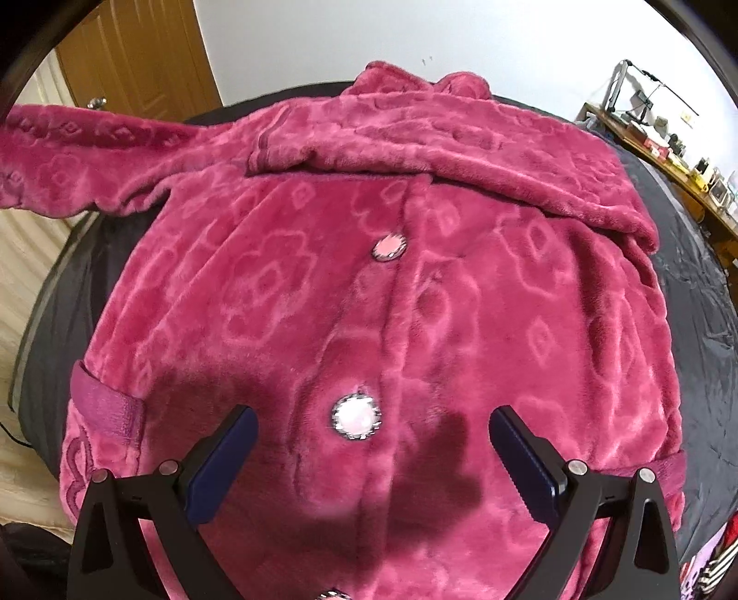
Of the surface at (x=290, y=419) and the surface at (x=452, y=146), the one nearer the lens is the surface at (x=290, y=419).
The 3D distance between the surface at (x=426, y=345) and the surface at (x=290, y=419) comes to 8.3 cm.
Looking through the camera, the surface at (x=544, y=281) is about 16.9 cm away.
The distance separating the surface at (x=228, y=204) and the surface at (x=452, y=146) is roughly 20.7 cm.
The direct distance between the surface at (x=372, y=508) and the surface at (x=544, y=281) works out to 17.5 cm.
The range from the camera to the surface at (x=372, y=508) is 11.4 cm.
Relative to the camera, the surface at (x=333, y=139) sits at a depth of 21.4 cm.
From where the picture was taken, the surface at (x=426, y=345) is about 15.3 cm away.
